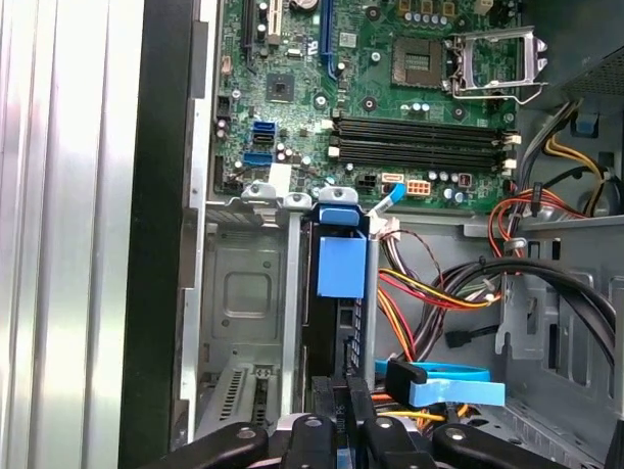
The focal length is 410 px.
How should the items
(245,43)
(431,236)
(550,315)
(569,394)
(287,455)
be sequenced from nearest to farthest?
(287,455)
(569,394)
(550,315)
(245,43)
(431,236)

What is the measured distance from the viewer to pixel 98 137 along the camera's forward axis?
0.321 m

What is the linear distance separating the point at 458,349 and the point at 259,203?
0.237 metres

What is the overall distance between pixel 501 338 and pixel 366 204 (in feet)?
0.455

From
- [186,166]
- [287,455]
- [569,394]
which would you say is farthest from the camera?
[569,394]

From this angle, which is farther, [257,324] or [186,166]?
[257,324]

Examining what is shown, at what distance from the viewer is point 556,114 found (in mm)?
325

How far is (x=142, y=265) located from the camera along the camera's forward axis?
0.153 meters

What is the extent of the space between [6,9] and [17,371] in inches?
11.10

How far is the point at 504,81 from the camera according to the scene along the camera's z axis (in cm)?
32.6

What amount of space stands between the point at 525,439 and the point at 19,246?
384mm

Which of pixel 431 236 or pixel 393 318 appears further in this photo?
pixel 431 236

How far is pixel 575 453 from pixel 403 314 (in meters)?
0.141

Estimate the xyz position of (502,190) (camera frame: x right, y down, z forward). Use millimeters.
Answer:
(156, -36, 329)

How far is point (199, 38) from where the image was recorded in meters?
0.162

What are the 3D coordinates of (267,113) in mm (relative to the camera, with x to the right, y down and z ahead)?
(-35, -93, 313)

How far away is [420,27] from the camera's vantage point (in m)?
0.326

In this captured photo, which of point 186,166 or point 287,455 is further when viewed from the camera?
point 186,166

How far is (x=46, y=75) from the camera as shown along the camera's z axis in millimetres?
318

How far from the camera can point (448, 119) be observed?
0.327m

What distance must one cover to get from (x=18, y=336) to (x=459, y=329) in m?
0.352

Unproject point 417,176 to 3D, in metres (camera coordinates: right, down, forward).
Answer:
(0.084, -0.046, 0.321)

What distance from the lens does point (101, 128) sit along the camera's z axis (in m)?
0.321
